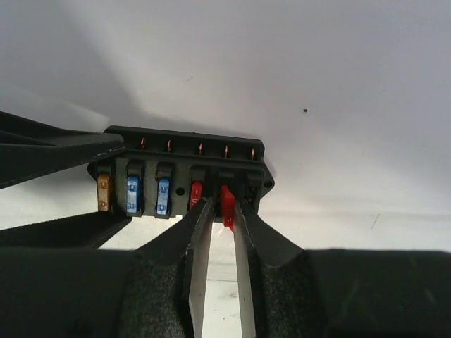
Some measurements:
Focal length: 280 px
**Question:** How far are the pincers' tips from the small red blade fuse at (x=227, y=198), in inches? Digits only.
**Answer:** 0.3

